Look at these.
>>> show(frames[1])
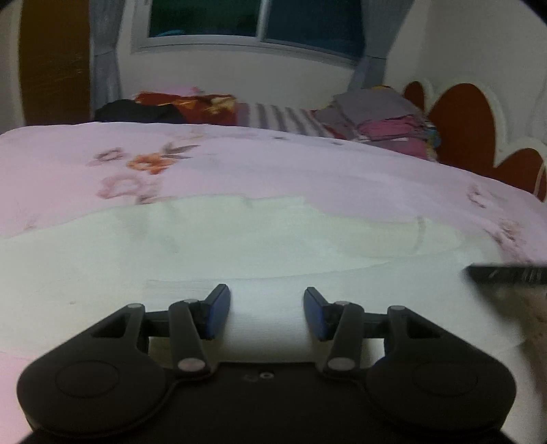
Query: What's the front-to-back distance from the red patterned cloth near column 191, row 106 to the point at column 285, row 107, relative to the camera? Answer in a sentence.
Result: Along the depth axis, the point at column 285, row 107 lies beyond the red patterned cloth near column 191, row 106 by 559 millimeters.
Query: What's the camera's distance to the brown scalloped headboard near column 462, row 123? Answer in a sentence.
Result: Judging by eye, the brown scalloped headboard near column 462, row 123 is 1016 millimeters from the camera.
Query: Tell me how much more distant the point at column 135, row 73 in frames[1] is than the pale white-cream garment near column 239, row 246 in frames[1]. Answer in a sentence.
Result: The depth gap between the pale white-cream garment near column 239, row 246 in frames[1] and the farther point at column 135, row 73 in frames[1] is 1132 millimeters.
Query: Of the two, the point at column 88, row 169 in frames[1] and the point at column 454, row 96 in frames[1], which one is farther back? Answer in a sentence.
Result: Of the point at column 88, row 169 in frames[1] and the point at column 454, row 96 in frames[1], the more distant from the viewpoint is the point at column 454, row 96 in frames[1].
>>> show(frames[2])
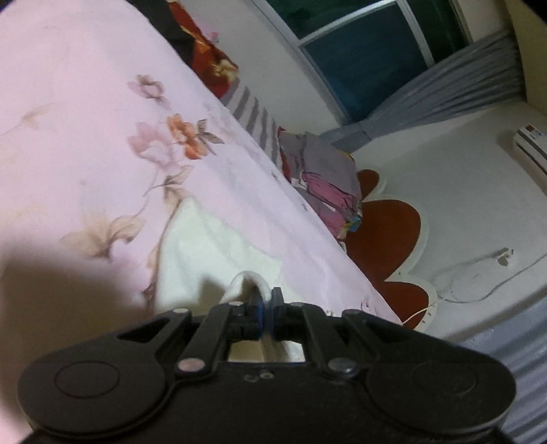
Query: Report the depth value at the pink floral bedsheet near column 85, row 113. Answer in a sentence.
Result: The distance between the lens and the pink floral bedsheet near column 85, row 113 is 126 millimeters.
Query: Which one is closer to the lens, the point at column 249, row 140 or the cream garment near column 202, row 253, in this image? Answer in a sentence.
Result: Of the point at column 249, row 140 and the cream garment near column 202, row 253, the shallower in depth is the cream garment near column 202, row 253.
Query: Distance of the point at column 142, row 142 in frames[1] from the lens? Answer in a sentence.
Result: The range from the camera to the point at column 142, row 142 in frames[1] is 303 millimeters.
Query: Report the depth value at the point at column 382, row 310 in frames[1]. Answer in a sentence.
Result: The estimated depth of the point at column 382, row 310 in frames[1] from the camera is 167 millimeters.
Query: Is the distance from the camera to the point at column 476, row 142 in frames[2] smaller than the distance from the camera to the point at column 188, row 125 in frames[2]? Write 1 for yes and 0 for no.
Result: 0
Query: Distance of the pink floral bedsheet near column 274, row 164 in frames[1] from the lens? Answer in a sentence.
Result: From where the picture was taken, the pink floral bedsheet near column 274, row 164 in frames[1] is about 304 millimeters away.
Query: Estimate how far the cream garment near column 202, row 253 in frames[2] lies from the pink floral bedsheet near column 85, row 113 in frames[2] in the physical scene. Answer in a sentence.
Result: In the real scene, the pink floral bedsheet near column 85, row 113 in frames[2] and the cream garment near column 202, row 253 in frames[2] are separated by 137 millimeters, point to point.
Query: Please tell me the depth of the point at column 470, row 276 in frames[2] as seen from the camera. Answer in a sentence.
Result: The distance from the camera to the point at column 470, row 276 in frames[2] comes out to 1056 millimeters.
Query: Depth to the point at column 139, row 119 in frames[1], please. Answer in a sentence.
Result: From the lens, the point at column 139, row 119 in frames[1] is about 807 millimeters away.
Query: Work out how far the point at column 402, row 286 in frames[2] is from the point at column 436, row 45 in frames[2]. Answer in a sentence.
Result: The estimated distance from the point at column 436, row 45 in frames[2] to the point at column 402, row 286 in frames[2] is 1786 millimeters.
